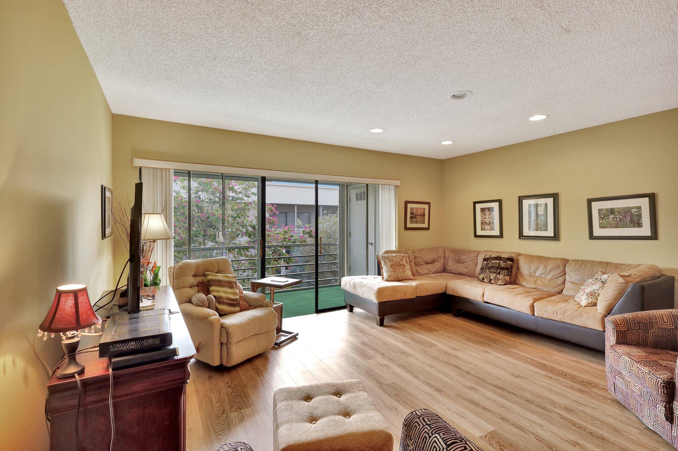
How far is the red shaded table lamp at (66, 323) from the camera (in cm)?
120.0
